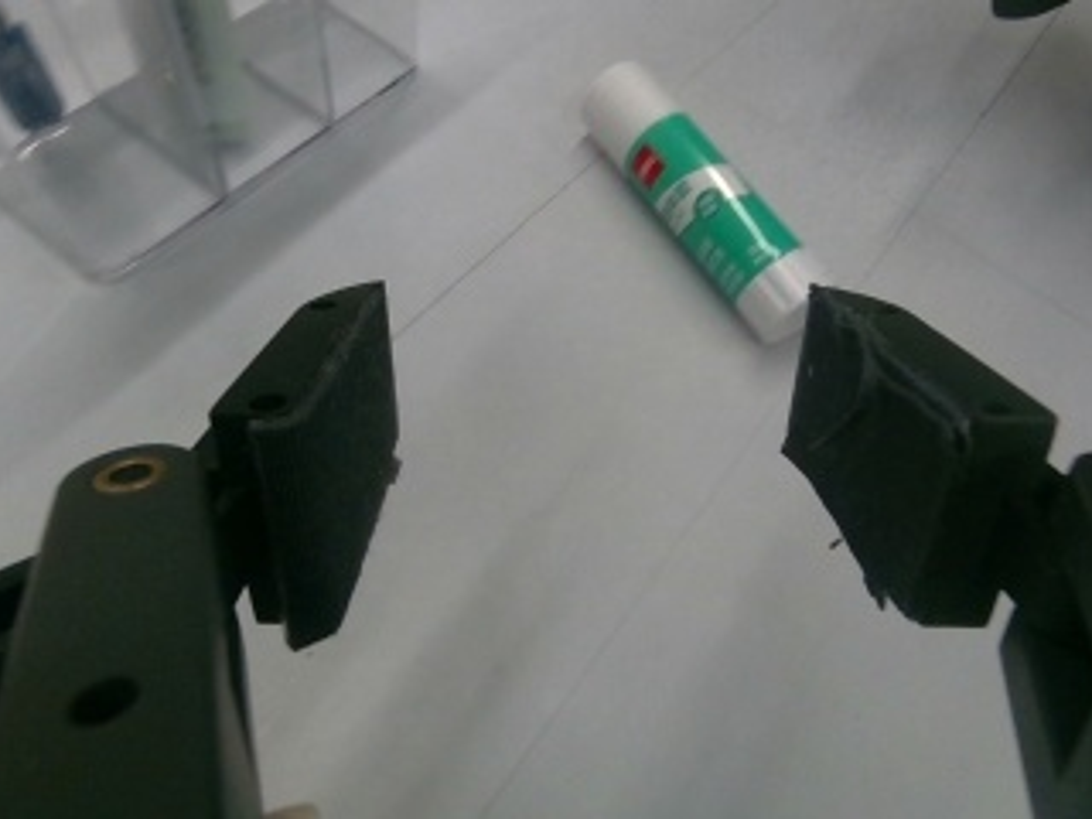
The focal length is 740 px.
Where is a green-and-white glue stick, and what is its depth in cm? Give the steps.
Pixel: (728, 230)
Edges: (671, 227), (736, 172)
Size in pixels = √((736 - 671)² + (227 - 172)²) = 85 px
True size ≈ 2.4 cm
Depth = focal length · true size / size in pixels = 740 · 2.4 / 85 = 20.9 cm
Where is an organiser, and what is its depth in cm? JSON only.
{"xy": [141, 90], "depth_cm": 17.1}
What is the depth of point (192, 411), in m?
0.182
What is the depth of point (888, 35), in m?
0.300
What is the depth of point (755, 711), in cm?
16.9
